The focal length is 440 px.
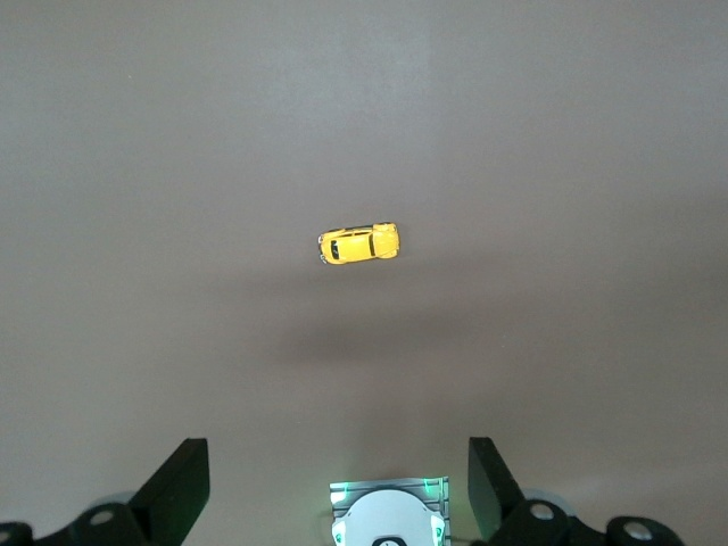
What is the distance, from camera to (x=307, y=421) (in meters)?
0.688

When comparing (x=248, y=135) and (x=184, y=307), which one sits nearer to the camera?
(x=248, y=135)

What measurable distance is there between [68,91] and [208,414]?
1.596 ft

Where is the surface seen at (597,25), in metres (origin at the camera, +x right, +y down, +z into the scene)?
(0.287, -0.315, 0.545)

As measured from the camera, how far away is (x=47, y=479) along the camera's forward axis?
2.331ft

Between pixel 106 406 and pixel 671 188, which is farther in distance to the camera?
pixel 106 406

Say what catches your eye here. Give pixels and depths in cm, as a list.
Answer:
- car [358, 243]: 58.2 cm

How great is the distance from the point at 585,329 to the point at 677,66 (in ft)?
1.202

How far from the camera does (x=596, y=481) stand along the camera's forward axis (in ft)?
2.378

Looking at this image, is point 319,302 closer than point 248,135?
No

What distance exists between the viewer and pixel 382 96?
56.4 cm

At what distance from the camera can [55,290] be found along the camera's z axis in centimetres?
62.7

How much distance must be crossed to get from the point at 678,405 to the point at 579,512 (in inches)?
9.52

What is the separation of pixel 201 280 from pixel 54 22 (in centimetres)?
36.1

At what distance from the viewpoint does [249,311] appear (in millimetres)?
639

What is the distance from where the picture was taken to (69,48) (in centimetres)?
54.4

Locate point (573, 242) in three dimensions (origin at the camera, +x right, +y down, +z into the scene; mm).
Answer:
(291, -49, 618)

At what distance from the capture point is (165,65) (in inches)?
21.68
